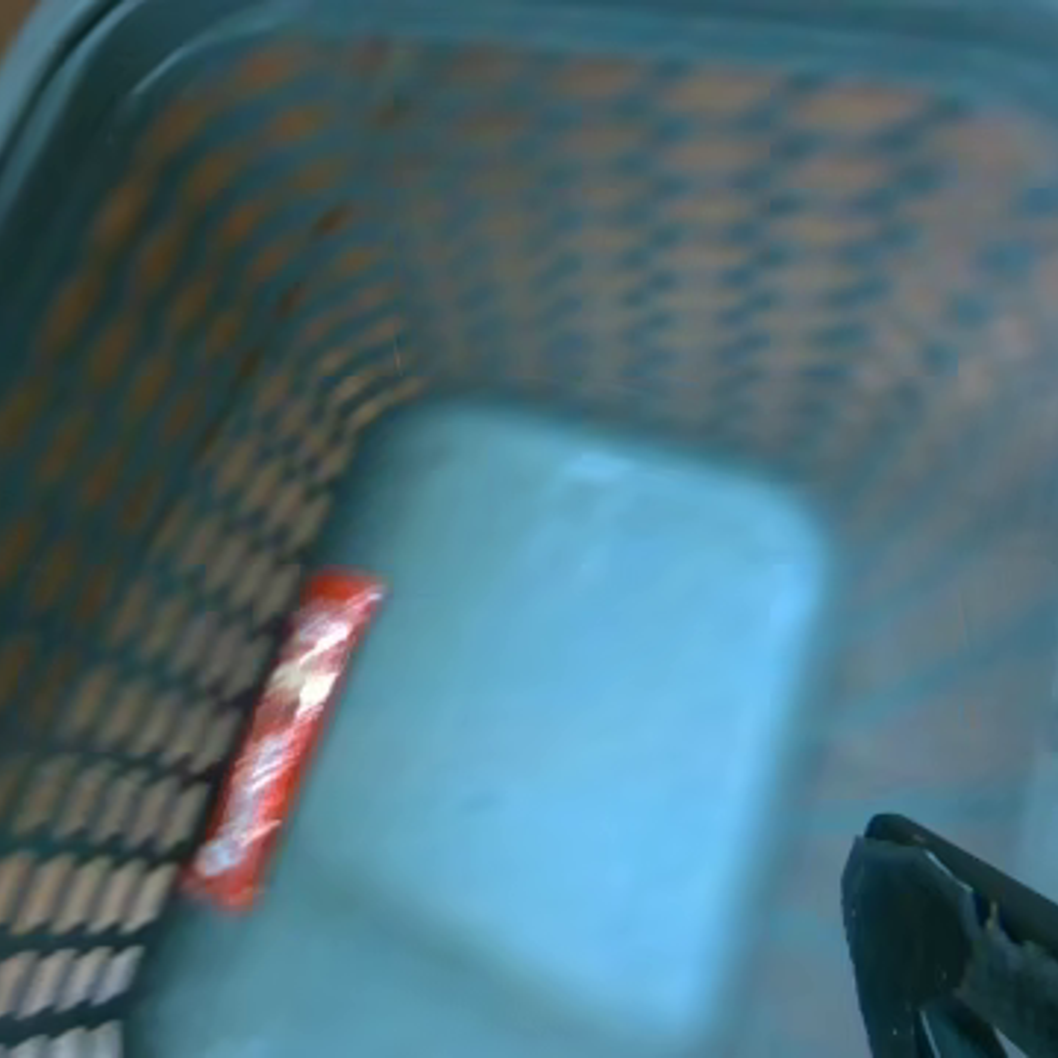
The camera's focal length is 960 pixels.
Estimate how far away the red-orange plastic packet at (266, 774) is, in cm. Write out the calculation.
Actual size ≈ 16.0 cm
Endpoints: (213, 904), (350, 573)
Size in pixels = √((350 − 213)² + (904 − 573)²) = 358 px
Depth = focal length × actual size ÷ size in pixels = 960 × 16.0 ÷ 358 = 42.9 cm
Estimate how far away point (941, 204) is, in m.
0.236
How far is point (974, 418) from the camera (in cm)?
27.9
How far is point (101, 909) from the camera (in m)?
0.384
